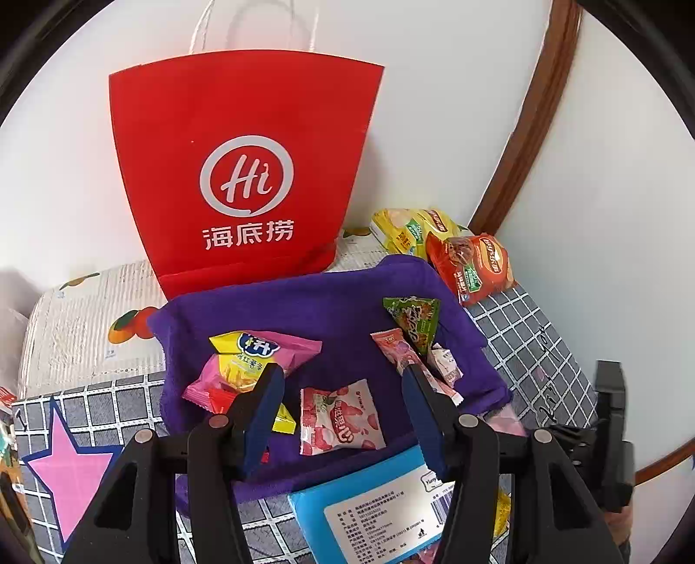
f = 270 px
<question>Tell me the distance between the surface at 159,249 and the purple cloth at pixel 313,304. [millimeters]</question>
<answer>185 mm or so.</answer>
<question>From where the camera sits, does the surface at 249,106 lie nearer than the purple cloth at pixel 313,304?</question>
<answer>yes</answer>
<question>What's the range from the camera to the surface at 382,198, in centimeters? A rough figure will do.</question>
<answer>Close to 45 cm.</answer>
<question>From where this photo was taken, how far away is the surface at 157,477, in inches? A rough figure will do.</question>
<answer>Close to 2 in.</answer>
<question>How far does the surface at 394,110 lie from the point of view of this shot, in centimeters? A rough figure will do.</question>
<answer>The depth is 32 cm.</answer>
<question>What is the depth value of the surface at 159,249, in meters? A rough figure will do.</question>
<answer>Estimated at 0.22 m.</answer>
